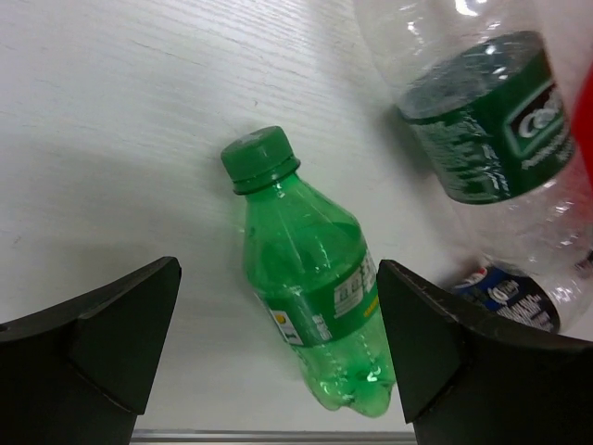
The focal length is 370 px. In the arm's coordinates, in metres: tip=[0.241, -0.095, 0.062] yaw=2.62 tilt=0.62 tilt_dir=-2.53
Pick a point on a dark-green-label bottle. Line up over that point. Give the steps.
Dark-green-label bottle: at (491, 121)
Spot straight below the gripper: (273, 262)
Error right in the picture ≈ 0.091 m
Error up in the picture ≈ 0.056 m
Picture right, in the arm's axes = (cos(yaw), sin(yaw)) = (cos(2.62), sin(2.62)) = (-0.867, 0.498)
Picture up, in the arm's axes = (-sin(yaw), cos(yaw)) = (-0.498, -0.867)
Move = error right × picture right + error up × picture up = 0.091 × (-0.867, 0.498) + 0.056 × (-0.498, -0.867) = (-0.107, -0.003) m
New position = tip + move = (0.241, -0.095) + (-0.107, -0.003) = (0.134, -0.098) m
Length of the move = √((-0.107)² + (-0.003)²) = 0.107 m
Lined up to begin with (within 0.02 m)? 0.107 ≥ 0.02, so no
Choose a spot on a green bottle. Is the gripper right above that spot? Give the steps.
Green bottle: at (310, 279)
Spot straight below the gripper: (273, 262)
Error right in the picture ≈ 0.014 m
Error up in the picture ≈ -0.007 m
Picture right, in the arm's axes = (cos(yaw), sin(yaw)) = (cos(2.62), sin(2.62)) = (-0.867, 0.498)
Picture up, in the arm's axes = (-sin(yaw), cos(yaw)) = (-0.498, -0.867)
Move = error right × picture right + error up × picture up = 0.014 × (-0.867, 0.498) + (-0.007) × (-0.498, -0.867) = (-0.009, 0.013) m
New position = tip + move = (0.241, -0.095) + (-0.009, 0.013) = (0.232, -0.082) m
Length of the move = √((-0.009)² + 0.013²) = 0.016 m
Lined up (within 0.02 m)? 0.016 < 0.02, so yes
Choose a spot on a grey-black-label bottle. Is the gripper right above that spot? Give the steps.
Grey-black-label bottle: at (505, 292)
Spot straight below the gripper: (273, 262)
Error right in the picture ≈ 0.144 m
Error up in the picture ≈ -0.043 m
Picture right, in the arm's axes = (cos(yaw), sin(yaw)) = (cos(2.62), sin(2.62)) = (-0.867, 0.498)
Picture up, in the arm's axes = (-sin(yaw), cos(yaw)) = (-0.498, -0.867)
Move = error right × picture right + error up × picture up = 0.144 × (-0.867, 0.498) + (-0.043) × (-0.498, -0.867) = (-0.103, 0.109) m
New position = tip + move = (0.241, -0.095) + (-0.103, 0.109) = (0.138, 0.014) m
Length of the move = √((-0.103)² + 0.109²) = 0.150 m
Lined up (within 0.02 m)? 0.150 ≥ 0.02, so no
